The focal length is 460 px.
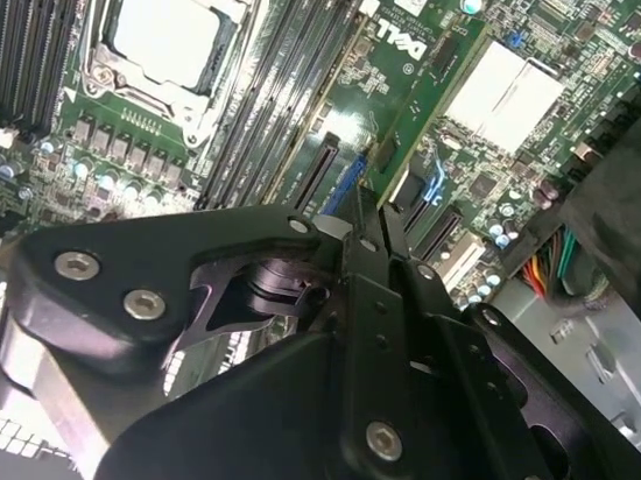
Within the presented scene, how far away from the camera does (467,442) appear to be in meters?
0.076

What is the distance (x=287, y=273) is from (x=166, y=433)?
0.210 ft

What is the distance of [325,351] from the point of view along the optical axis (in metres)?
0.086

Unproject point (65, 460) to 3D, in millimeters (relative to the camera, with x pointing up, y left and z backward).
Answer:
(-98, 113, -208)

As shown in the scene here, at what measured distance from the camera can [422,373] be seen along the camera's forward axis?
9.5cm

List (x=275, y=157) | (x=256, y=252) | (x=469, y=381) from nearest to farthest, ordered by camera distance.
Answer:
(x=469, y=381) < (x=256, y=252) < (x=275, y=157)

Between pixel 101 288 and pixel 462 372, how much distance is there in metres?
0.065

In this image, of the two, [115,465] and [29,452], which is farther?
[29,452]

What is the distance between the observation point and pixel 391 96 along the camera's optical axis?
23.6 centimetres

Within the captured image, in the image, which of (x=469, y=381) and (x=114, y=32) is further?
(x=114, y=32)

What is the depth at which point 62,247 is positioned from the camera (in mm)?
77

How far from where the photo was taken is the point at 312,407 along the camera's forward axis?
0.074 meters

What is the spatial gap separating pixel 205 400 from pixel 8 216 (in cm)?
28.0

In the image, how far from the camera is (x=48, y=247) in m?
0.075

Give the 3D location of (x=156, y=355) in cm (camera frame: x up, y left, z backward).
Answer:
(-1.8, 2.5, -7.2)

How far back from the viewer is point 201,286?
0.327 ft

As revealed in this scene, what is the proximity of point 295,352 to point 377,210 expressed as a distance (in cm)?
8.4

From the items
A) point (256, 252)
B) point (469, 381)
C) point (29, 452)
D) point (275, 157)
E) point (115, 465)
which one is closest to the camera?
point (115, 465)

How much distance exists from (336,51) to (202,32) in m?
0.064

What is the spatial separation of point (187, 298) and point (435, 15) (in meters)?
0.194

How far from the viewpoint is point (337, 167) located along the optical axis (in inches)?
10.18

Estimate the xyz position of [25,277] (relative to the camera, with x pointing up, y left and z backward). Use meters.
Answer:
(-0.006, 0.044, -0.070)

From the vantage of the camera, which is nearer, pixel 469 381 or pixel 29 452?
pixel 469 381
